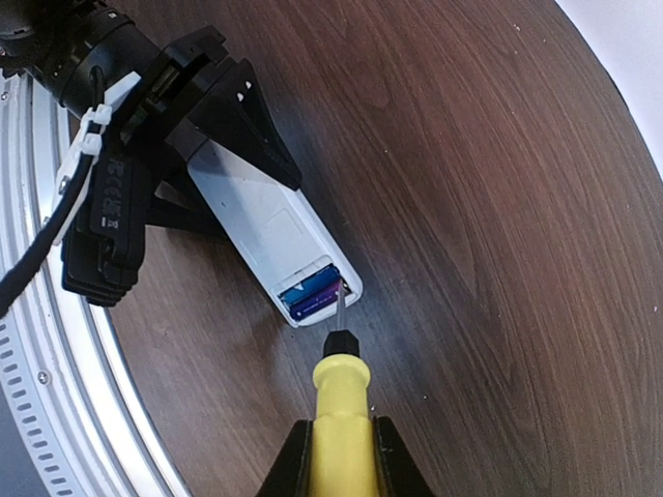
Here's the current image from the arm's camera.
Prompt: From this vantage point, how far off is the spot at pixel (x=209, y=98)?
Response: Roughly 0.134 metres.

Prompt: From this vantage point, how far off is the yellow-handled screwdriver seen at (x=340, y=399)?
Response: Roughly 0.092 metres.

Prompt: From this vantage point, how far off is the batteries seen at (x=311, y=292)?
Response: Roughly 0.210 metres.

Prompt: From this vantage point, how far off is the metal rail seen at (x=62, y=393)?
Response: Roughly 0.195 metres.

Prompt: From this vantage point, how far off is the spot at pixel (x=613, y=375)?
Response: Roughly 0.289 metres.

